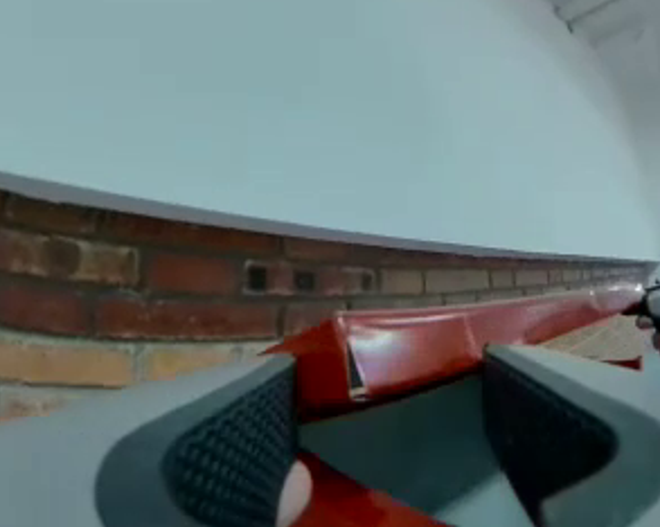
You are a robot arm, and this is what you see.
What distance is the spot at (251,176) from the camera at, in inches? Answer: around 13.9 in
Work out how far the spot at (228,336) is from the spot at (296,106). (in inches) Answer: around 12.3 in
Identify the one closer to the camera: the spot at (316,7) or the spot at (638,39). Answer: the spot at (316,7)
